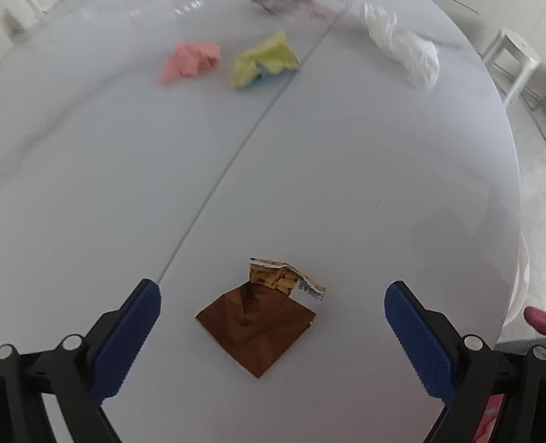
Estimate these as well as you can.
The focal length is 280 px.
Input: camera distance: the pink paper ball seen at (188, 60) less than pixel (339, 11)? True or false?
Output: true
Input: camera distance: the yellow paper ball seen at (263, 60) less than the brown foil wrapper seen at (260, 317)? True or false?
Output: false
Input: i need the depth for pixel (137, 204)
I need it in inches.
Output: 7.3 inches
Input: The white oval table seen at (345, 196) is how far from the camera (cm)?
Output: 18.4 centimetres
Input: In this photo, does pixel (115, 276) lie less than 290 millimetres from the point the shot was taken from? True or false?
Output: true
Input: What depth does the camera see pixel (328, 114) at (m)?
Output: 0.207 metres
